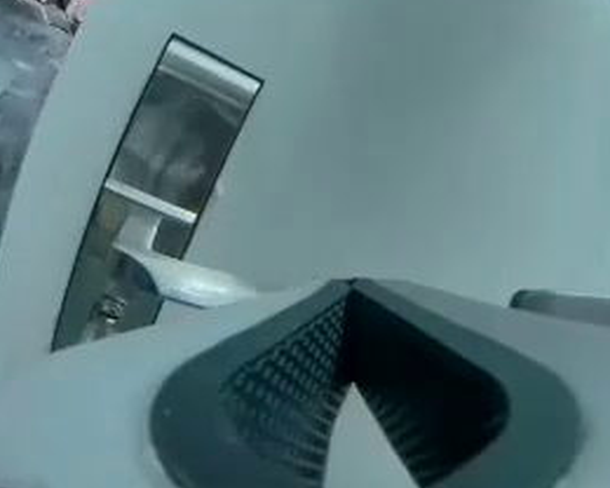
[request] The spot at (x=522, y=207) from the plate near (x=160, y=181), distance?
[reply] 33cm
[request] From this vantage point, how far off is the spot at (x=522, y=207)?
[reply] 32cm
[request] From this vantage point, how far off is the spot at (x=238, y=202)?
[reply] 25cm
